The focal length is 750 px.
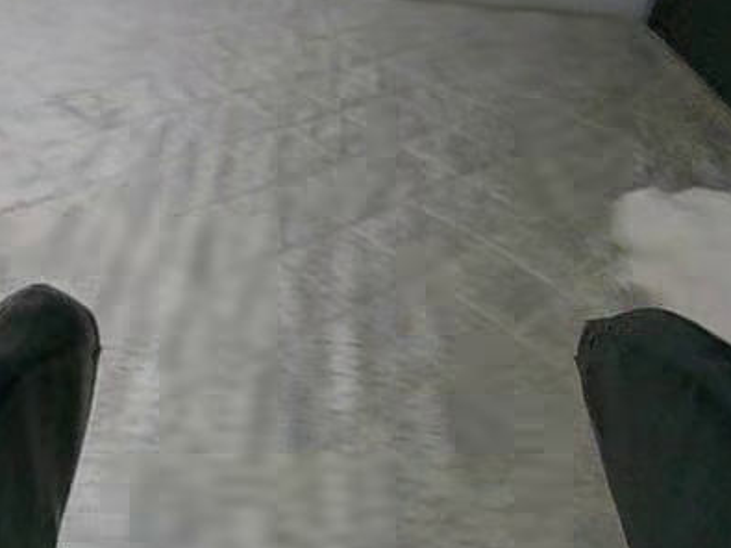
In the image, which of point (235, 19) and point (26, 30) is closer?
point (26, 30)

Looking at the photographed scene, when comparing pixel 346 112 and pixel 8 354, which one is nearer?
pixel 8 354

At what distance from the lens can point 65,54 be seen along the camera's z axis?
3.186ft

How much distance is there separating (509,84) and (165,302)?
68.9 centimetres

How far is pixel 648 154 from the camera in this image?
1.013m

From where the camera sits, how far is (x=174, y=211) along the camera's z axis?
73.4 cm

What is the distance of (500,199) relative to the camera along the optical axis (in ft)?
2.830

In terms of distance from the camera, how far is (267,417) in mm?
553

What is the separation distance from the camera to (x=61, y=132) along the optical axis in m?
0.819

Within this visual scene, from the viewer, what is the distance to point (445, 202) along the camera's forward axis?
0.835 meters

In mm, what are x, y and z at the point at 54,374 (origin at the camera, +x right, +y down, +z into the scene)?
(-34, 11, 79)

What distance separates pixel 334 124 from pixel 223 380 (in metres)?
0.456

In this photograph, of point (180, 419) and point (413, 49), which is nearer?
point (180, 419)

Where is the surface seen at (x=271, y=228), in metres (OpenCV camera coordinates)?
(-0.093, -0.045, 0.740)

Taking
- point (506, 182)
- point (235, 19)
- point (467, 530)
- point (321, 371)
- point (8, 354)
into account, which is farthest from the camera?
point (235, 19)

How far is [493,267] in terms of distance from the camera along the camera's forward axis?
2.483 ft

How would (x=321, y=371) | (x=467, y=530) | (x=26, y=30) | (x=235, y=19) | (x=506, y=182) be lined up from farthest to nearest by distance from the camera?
(x=235, y=19) → (x=26, y=30) → (x=506, y=182) → (x=321, y=371) → (x=467, y=530)

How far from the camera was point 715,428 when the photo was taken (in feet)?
0.254

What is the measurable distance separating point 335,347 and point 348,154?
32.6 cm

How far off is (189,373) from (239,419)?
0.058 m

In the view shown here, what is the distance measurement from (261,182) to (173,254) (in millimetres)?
161

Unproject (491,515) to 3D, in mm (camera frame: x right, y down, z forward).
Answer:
(86, 166, 524)

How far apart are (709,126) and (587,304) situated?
0.514m
